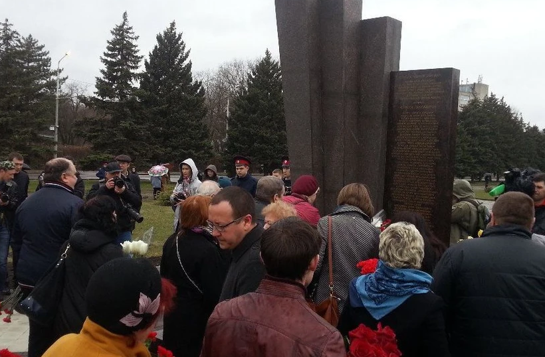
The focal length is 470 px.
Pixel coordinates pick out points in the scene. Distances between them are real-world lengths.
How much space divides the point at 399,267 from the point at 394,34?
5.31 metres

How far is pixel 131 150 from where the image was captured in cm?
3235

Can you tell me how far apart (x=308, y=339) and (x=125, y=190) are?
517 cm

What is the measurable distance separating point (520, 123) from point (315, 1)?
147 ft

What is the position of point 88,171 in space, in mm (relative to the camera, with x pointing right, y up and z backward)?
(-16113, 624, -41457)

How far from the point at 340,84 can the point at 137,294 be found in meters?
5.62

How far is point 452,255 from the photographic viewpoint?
2.74 m

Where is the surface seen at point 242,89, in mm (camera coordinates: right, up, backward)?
(-2334, 6931, -36267)

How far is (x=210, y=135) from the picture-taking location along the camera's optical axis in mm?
38040

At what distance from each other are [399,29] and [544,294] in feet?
17.4

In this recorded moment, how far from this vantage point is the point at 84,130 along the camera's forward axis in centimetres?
3256

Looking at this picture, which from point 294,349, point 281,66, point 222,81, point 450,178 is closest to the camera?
point 294,349

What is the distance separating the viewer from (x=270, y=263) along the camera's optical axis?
77.1 inches

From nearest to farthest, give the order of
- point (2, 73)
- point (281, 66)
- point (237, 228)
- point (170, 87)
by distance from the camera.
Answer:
1. point (237, 228)
2. point (281, 66)
3. point (2, 73)
4. point (170, 87)

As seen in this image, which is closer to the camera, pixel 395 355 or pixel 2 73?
pixel 395 355

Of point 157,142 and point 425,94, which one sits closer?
point 425,94

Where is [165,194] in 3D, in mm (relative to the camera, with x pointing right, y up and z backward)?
(-4479, -675, -19752)

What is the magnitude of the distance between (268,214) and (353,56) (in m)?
4.12

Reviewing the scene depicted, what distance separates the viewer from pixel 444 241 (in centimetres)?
608

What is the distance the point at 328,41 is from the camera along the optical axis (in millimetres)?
6847

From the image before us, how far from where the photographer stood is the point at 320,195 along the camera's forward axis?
286 inches

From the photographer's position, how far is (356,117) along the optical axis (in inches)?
275
